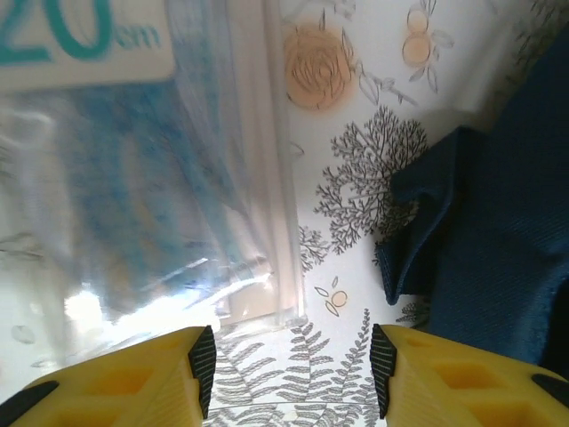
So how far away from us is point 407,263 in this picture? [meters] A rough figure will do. Close to 0.13 m.
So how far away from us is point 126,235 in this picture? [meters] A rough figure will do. It's about 0.11 m away.
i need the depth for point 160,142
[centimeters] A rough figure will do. The camera is 11 cm from point 160,142.
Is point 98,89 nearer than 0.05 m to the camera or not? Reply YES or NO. NO
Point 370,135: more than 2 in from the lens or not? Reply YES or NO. YES
